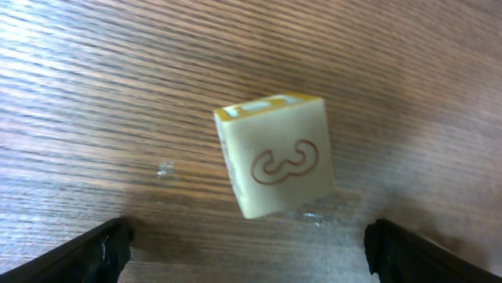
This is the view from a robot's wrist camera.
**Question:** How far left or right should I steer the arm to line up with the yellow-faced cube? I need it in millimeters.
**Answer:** Estimate: 7 millimetres to the right.

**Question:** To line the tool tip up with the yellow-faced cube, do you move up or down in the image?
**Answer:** Camera frame says up.

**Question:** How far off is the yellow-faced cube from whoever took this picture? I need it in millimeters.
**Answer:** Roughly 72 millimetres from the viewpoint.

